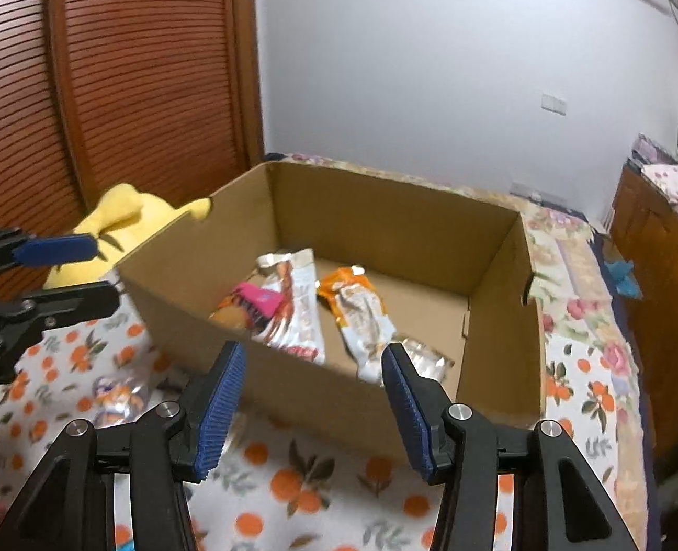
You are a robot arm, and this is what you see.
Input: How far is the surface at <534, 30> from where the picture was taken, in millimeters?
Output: 1164
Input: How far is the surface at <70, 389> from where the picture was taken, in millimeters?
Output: 237
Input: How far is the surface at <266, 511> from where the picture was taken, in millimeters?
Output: 187
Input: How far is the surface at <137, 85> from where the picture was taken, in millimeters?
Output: 669
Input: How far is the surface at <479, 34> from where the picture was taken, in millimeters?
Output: 1323
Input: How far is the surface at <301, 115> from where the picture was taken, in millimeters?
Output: 2055
